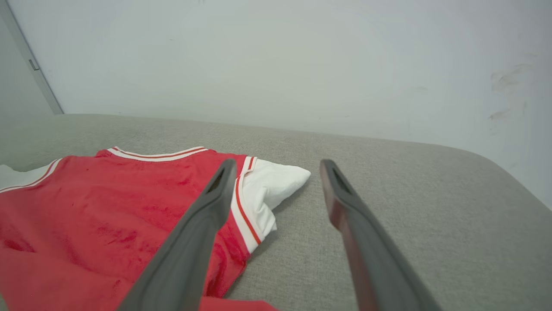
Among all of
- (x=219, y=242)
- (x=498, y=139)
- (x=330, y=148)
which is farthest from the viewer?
(x=498, y=139)

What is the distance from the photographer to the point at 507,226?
0.239m

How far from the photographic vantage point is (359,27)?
473mm

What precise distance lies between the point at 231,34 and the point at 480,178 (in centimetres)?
59.1

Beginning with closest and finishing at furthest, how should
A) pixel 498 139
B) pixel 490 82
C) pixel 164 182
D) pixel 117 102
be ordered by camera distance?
pixel 164 182
pixel 490 82
pixel 498 139
pixel 117 102

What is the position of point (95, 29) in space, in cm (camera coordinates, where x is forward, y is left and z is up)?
(59.1, 52.5, 36.2)

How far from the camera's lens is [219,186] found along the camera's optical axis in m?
0.090

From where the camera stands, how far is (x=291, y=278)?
0.188 m

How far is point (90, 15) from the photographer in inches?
22.49

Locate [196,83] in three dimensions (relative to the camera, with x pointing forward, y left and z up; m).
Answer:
(0.616, 0.229, 0.205)

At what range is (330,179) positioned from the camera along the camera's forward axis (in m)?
0.092

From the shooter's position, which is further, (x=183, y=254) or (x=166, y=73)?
(x=166, y=73)

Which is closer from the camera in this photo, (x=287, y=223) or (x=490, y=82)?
(x=287, y=223)

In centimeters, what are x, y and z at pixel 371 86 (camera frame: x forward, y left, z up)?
(52.8, -24.5, 16.9)

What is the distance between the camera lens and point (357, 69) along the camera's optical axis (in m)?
0.517

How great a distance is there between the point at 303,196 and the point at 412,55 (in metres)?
0.452

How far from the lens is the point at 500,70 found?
1.508 ft

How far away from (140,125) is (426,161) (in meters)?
0.565

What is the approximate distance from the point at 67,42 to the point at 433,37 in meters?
1.026

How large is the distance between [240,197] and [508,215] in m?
0.340

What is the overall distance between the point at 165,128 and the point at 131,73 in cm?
34.7

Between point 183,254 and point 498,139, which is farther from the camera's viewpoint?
point 498,139

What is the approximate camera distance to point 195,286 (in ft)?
0.204
